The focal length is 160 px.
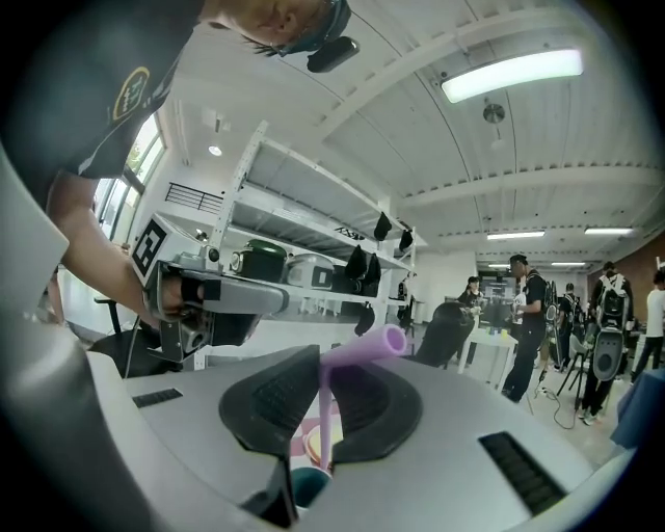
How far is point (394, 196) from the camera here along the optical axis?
2.452 meters

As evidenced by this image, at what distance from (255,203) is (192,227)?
6.630 m

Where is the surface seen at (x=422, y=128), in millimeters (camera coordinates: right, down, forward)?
(987, -1504, 1266)

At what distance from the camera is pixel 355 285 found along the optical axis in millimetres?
1454

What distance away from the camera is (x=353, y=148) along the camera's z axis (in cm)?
178.2

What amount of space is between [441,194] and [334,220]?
1.848 m

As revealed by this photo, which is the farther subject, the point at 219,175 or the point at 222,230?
the point at 219,175

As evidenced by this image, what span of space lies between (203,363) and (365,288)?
1.314 metres

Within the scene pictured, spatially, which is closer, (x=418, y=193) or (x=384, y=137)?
(x=384, y=137)

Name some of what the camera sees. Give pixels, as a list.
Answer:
- purple straw (324,415)

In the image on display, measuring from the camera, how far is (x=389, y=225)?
1.332 m

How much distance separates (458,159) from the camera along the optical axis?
4.875ft

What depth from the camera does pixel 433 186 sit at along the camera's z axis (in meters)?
2.136

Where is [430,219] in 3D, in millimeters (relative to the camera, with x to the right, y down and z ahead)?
(2164, -994, 3081)

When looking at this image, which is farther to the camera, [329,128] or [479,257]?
[479,257]

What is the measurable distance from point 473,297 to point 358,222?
7.498 ft

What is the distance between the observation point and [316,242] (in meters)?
1.378

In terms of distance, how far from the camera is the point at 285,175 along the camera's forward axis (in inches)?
42.53
